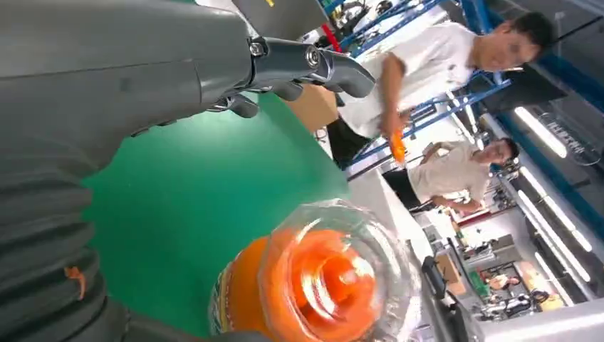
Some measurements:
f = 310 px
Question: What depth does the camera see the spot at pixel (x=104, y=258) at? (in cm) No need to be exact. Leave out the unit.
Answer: 29

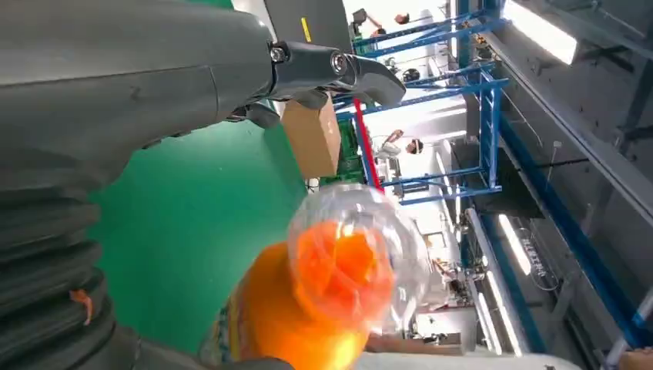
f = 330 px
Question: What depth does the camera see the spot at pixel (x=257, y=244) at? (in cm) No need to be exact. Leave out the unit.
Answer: 69

